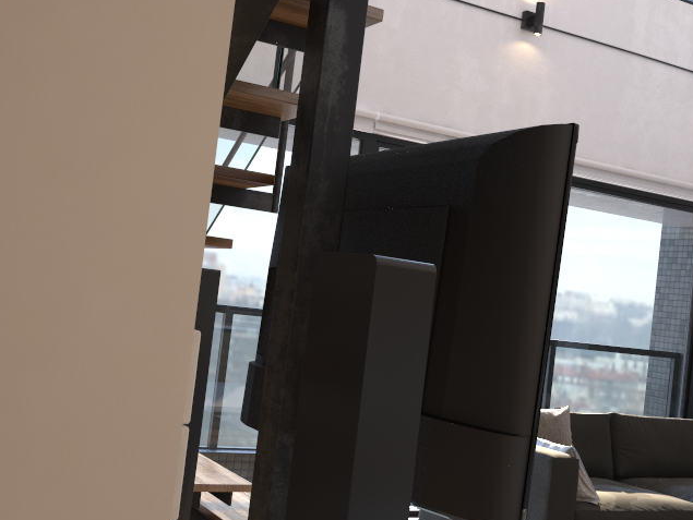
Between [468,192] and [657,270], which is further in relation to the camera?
[657,270]

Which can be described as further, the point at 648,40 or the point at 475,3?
the point at 648,40

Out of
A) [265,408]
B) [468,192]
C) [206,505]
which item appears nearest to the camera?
[468,192]

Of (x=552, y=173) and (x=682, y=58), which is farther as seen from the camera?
(x=682, y=58)

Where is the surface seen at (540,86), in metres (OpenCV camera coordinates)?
(1.14, -1.02, 5.65)

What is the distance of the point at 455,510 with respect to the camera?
68.2 inches

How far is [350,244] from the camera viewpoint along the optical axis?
7.30 ft

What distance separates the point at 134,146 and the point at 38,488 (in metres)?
0.19

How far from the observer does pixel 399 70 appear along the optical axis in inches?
205

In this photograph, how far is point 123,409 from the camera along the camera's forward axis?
53cm

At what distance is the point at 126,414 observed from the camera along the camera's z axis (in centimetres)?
53

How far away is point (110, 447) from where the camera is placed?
524 millimetres

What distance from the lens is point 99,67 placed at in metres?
0.52

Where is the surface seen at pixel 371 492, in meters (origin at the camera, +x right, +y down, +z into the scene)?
(0.03, 0.25, 1.04)

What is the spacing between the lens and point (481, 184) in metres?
1.82

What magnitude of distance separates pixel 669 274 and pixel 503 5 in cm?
211

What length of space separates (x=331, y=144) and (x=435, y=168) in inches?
11.1

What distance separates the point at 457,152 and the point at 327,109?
0.36m

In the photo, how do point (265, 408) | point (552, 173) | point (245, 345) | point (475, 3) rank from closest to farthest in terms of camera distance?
1. point (552, 173)
2. point (265, 408)
3. point (245, 345)
4. point (475, 3)

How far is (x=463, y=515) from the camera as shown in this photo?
1721 mm

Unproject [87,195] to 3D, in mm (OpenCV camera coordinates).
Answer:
(-137, -34, 516)

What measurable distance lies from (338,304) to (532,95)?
4.79 metres

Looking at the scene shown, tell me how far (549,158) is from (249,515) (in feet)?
3.41
